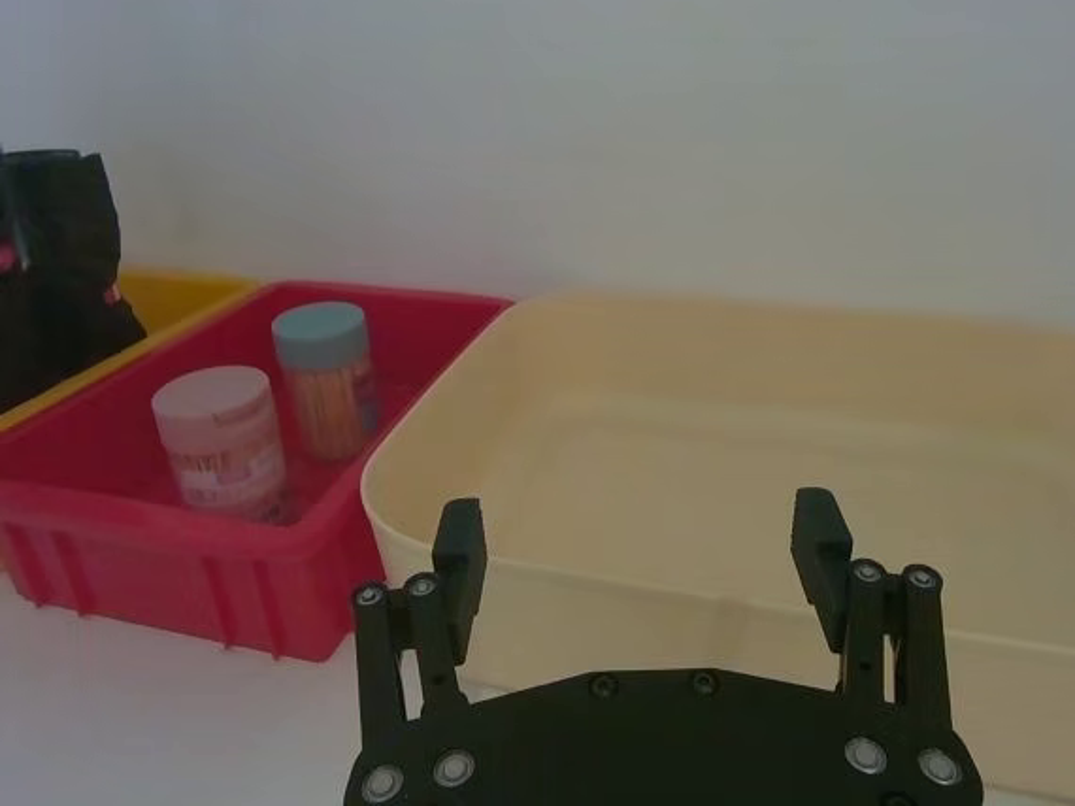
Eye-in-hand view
Relative to the camera, the grey-blue-lidded jar seen at (321, 338) sits at a depth of 0.374 metres.
The grey-blue-lidded jar seen at (321, 338) is approximately 0.042 metres in width.
As for the pink-lidded jar seen at (215, 414) and the yellow bin seen at (170, 301), the farther away is the yellow bin.
